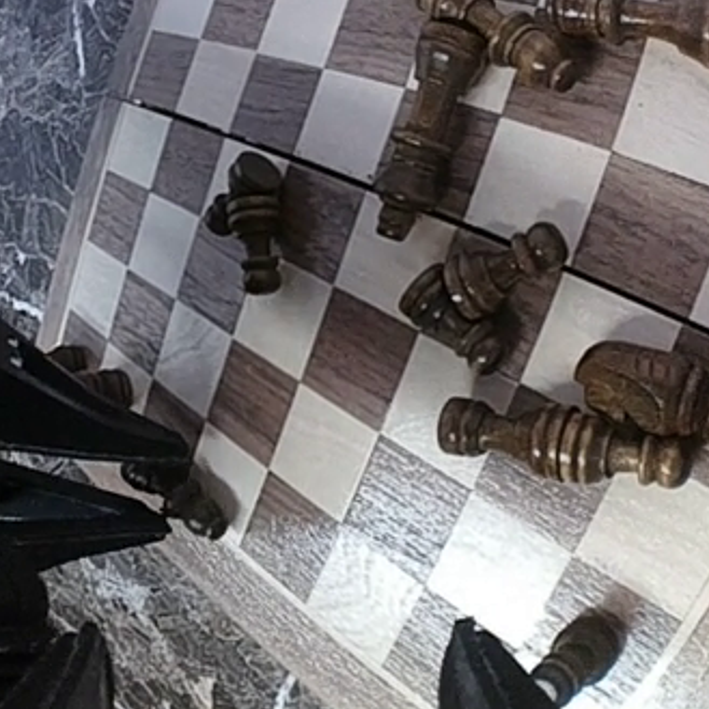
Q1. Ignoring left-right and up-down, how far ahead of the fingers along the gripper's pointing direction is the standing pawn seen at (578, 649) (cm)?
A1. approximately 3.0 centimeters

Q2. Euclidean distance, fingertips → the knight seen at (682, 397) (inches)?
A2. approximately 3.6 inches

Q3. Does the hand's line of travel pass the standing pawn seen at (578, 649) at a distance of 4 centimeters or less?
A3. nope

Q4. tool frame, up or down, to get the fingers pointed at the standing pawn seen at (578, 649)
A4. down

